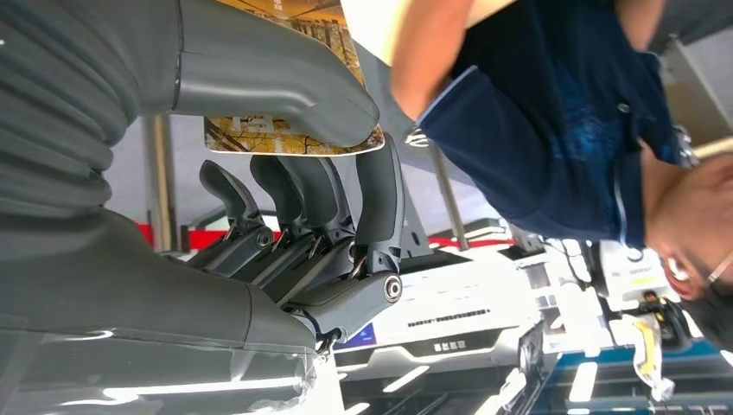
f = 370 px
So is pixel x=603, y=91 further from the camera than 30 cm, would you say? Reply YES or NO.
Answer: YES.
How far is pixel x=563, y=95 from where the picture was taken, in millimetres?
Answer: Approximately 483 mm.
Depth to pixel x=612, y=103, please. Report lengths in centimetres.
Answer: Roughly 48.4 cm from the viewpoint.
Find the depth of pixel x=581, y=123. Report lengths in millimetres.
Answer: It's about 476 mm away.
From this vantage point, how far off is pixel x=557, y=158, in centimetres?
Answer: 47.2 cm, roughly.
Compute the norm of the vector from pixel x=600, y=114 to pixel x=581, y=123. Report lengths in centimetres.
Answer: roughly 3.0 cm
